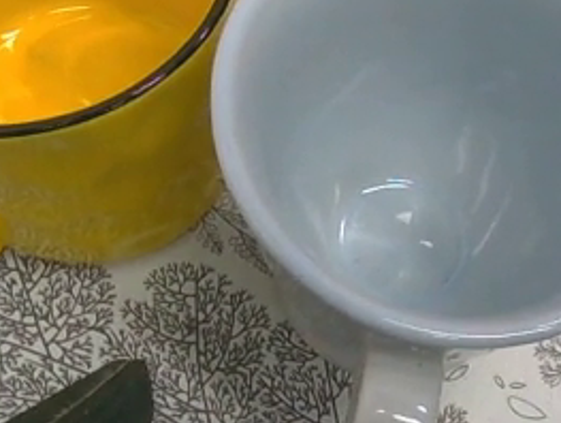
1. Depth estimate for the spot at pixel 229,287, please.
23.1 centimetres.
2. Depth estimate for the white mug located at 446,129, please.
19.3 centimetres.
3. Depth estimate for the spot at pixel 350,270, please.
21.1 centimetres.
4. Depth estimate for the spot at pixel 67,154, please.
16.2 centimetres.
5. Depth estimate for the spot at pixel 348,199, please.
21.2 centimetres.
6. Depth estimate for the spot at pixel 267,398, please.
21.9 centimetres.
